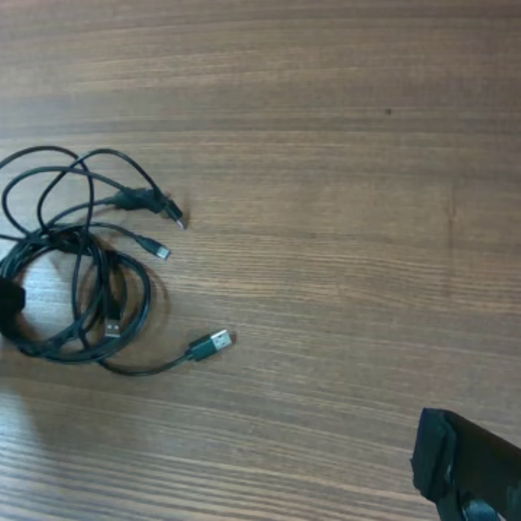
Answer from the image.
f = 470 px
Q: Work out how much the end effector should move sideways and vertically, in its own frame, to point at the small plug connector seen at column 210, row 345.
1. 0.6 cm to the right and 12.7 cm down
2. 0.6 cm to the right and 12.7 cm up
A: 1
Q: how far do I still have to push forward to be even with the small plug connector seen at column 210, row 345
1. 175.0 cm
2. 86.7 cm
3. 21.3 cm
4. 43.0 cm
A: 3
